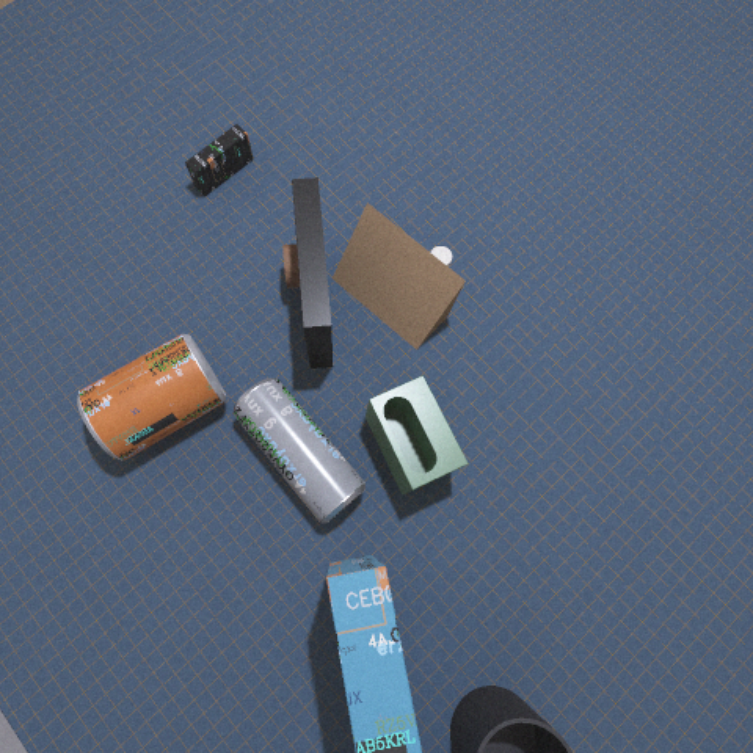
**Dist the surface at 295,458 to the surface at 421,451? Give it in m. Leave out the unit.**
0.116

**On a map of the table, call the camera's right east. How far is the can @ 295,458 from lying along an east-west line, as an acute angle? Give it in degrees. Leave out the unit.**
49

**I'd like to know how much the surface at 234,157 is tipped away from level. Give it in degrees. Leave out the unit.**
90

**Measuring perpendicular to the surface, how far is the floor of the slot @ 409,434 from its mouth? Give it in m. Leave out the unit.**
0.048

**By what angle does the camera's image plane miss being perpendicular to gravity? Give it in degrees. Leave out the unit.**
16

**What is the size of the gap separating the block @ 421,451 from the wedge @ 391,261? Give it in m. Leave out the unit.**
0.048

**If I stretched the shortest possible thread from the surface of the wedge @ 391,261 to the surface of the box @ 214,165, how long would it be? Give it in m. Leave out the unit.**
0.163

